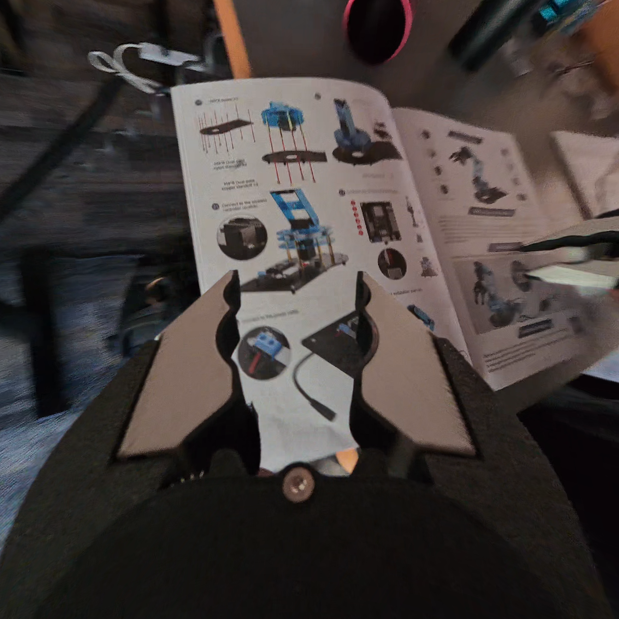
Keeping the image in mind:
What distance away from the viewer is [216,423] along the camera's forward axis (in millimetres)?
67

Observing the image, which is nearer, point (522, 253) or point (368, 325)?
point (368, 325)

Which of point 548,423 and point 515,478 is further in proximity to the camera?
point 548,423

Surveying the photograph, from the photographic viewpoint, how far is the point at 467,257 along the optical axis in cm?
27.5

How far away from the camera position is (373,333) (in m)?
0.10

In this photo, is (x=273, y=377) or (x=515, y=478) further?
(x=273, y=377)

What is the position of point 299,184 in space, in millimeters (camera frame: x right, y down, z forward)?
(-9, -97, 218)

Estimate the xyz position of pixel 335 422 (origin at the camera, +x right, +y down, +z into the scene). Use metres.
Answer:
(0.016, 0.073, 0.187)

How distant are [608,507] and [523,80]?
0.55 metres

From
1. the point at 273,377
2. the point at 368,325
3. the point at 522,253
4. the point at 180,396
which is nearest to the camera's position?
the point at 180,396

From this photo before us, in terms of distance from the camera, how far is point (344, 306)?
20.8 centimetres

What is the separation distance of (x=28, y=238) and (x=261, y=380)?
1320 millimetres

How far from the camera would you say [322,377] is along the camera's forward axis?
19.1 centimetres

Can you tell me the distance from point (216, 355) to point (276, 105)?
8.88 inches

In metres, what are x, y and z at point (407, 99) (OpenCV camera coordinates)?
(0.104, -0.225, 0.301)

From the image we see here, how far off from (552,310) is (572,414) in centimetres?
11.6

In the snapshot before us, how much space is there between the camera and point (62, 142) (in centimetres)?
111.5

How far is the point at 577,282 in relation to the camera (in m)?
0.28

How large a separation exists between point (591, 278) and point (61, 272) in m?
1.40

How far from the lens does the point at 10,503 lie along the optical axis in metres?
0.83

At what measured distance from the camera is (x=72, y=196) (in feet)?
3.56

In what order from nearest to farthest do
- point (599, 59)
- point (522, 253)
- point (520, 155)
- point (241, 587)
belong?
point (241, 587)
point (522, 253)
point (520, 155)
point (599, 59)

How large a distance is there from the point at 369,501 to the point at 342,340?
0.497 ft
